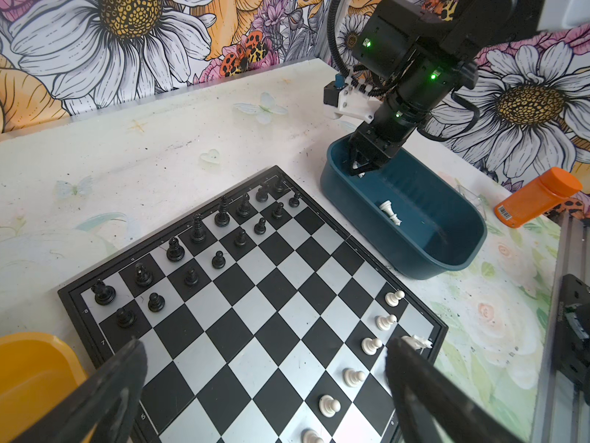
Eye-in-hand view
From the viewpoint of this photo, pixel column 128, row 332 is 22.7 centimeters away.
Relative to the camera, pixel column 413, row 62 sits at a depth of 31.5 centimeters.
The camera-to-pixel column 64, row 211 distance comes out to 28.7 centimeters.
